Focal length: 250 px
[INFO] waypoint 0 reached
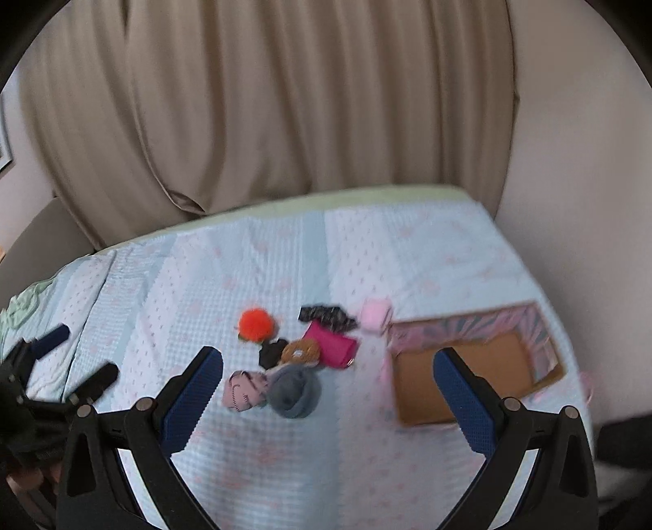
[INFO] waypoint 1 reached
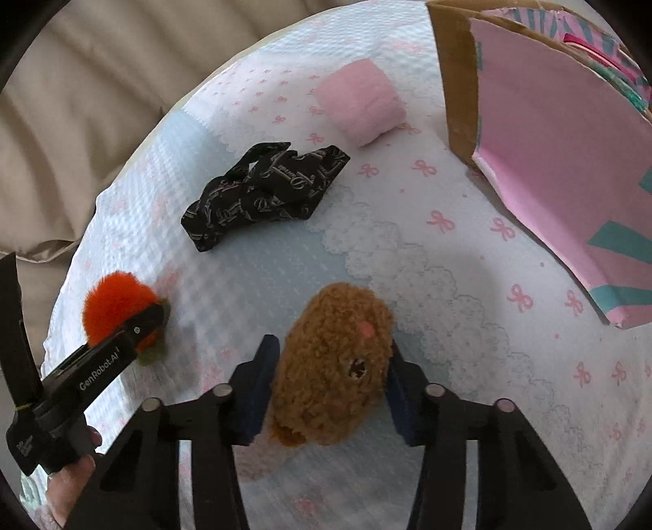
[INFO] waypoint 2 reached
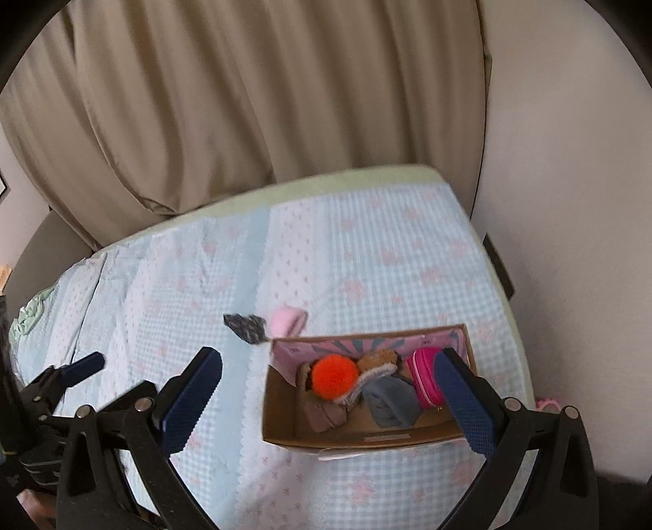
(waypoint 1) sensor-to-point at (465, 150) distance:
0.125m
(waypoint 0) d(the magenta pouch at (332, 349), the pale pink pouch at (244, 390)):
0.185m
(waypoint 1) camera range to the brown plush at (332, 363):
0.087m
